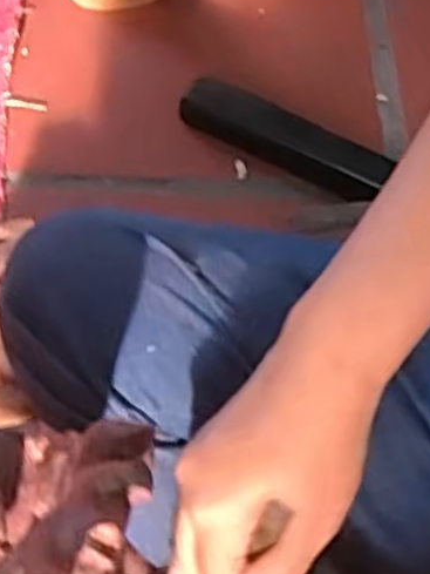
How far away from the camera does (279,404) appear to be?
1.213 feet

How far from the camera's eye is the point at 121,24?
0.785 metres

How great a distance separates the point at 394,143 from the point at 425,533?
0.429 metres

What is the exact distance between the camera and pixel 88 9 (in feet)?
2.731

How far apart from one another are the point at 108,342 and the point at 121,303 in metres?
0.021

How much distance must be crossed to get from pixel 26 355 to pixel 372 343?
185 millimetres

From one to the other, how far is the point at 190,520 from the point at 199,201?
1.297 feet

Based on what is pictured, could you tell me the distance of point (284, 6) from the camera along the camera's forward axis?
34.99 inches

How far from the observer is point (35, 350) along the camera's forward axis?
45.5 centimetres

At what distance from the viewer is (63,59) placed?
2.630ft

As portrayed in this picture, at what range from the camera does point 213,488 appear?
1.217 ft

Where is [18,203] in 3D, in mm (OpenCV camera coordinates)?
(-165, -70, 716)

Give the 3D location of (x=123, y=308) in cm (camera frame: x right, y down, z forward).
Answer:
(-4.8, 1.1, 45.6)

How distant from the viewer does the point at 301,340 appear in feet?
1.227

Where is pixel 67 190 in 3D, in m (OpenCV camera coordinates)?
(-0.126, -0.082, 0.731)

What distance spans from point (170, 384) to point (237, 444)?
3.29 inches

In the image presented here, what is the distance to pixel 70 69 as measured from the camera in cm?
79.8
